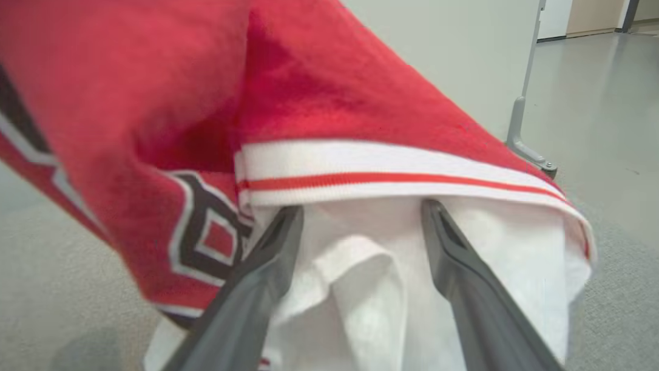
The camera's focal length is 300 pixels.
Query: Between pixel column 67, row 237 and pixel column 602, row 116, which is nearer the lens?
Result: pixel column 67, row 237
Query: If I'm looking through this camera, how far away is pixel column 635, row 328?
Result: 19.4 centimetres
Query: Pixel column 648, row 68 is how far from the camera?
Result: 192.9 centimetres
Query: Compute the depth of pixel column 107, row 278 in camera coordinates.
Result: 27.6 centimetres
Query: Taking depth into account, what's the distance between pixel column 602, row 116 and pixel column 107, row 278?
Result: 194.2 centimetres
